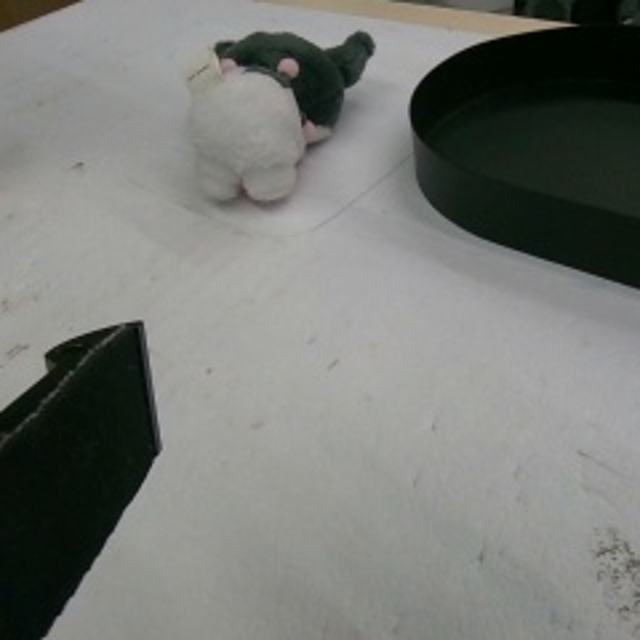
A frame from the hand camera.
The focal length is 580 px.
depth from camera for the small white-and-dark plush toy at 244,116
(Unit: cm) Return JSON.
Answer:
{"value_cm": 24.3}
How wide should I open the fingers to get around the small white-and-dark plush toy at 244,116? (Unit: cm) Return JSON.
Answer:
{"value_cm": 4.8}
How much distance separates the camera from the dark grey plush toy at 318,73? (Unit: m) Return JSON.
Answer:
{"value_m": 0.282}
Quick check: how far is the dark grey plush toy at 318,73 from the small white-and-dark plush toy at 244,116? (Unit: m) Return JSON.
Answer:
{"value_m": 0.059}
